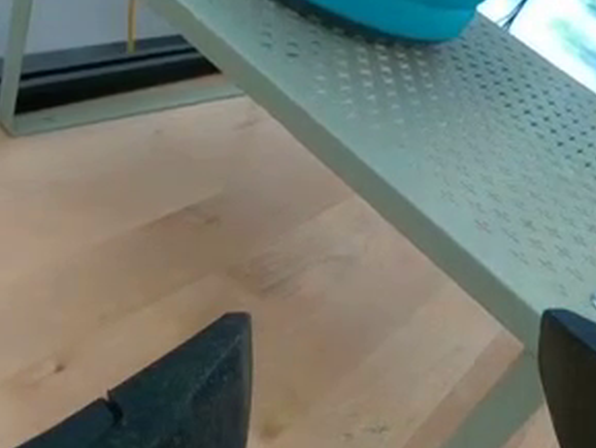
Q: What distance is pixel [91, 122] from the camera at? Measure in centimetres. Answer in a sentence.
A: Pixel [91, 122] appears at a camera distance of 44.1 centimetres.
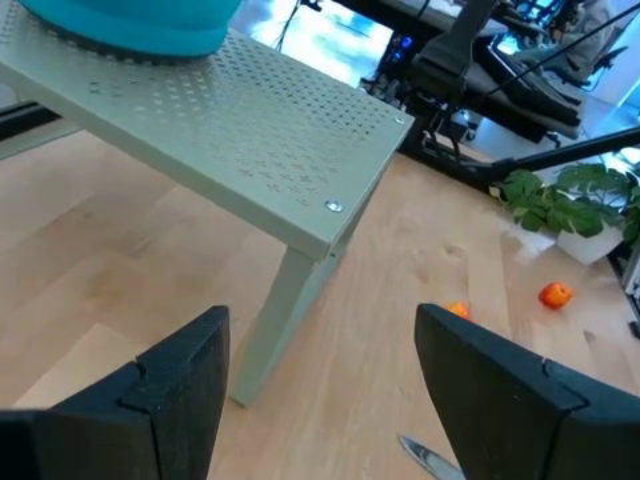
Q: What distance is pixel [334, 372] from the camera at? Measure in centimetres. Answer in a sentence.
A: Pixel [334, 372] appears at a camera distance of 33.3 centimetres.
